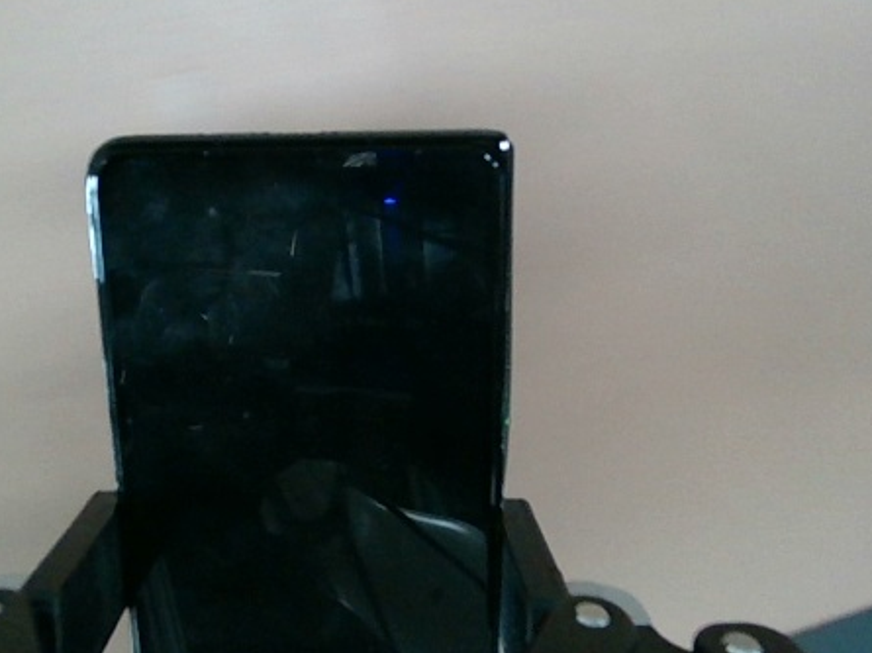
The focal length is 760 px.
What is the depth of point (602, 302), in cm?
35.7
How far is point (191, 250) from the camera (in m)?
0.131
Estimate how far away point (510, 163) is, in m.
0.127
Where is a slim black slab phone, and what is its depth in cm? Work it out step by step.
Pixel: (306, 287)
Opposite edges: (112, 415), (506, 415)
Apparent size = 506 − 112 = 394 px
Physical size ≈ 7.1 cm
Distance = focal length × physical size ÷ apparent size = 760 × 7.1 ÷ 394 = 13.7 cm
